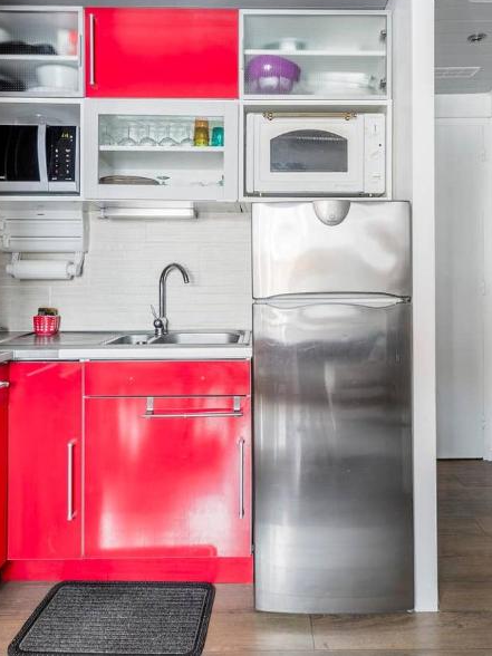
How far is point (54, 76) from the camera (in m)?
2.51
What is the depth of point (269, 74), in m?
2.53
